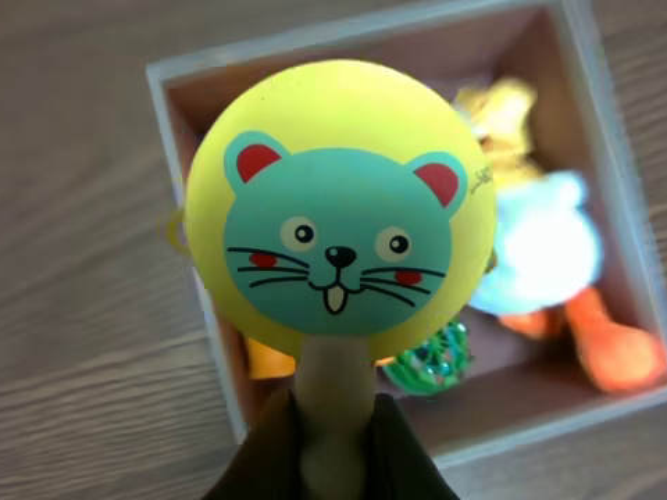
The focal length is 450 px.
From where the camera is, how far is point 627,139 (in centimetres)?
29.0

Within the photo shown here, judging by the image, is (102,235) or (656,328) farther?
(102,235)

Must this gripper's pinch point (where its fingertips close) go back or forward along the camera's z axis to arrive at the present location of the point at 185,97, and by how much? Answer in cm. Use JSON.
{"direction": "forward", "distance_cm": 11.1}

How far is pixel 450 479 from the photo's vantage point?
0.909 feet

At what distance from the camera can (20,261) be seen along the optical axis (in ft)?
0.90

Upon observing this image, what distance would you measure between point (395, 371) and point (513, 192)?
10.8 cm

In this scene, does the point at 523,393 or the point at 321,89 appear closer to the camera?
the point at 321,89

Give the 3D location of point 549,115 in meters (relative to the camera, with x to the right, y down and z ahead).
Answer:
(0.115, -0.071, 0.237)

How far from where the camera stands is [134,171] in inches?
10.97

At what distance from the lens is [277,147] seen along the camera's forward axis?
85 mm

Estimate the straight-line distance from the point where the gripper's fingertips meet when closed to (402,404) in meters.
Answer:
0.18

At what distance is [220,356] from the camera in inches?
7.36

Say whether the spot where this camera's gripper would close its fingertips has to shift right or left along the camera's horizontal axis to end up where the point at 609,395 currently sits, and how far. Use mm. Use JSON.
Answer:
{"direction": "right", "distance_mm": 125}

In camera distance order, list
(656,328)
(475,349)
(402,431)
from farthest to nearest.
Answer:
(475,349), (656,328), (402,431)

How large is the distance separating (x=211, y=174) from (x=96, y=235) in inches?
8.77

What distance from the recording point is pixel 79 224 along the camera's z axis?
0.906 feet

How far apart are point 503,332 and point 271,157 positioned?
23.9 cm

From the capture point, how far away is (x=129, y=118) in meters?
0.28

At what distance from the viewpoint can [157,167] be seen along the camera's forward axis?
0.28 m

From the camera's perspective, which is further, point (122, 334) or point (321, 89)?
point (122, 334)

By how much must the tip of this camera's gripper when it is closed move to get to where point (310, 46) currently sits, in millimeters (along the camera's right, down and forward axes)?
(-11, -124, 105)

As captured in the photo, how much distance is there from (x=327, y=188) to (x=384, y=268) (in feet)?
0.06

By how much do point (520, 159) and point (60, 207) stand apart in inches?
10.57

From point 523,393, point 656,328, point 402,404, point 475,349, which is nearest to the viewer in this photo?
point 656,328

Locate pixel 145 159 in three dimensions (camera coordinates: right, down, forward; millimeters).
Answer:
(-116, -56, 279)

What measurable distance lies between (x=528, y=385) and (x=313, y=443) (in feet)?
0.66

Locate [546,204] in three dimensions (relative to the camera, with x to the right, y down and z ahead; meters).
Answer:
(0.101, -0.021, 0.212)
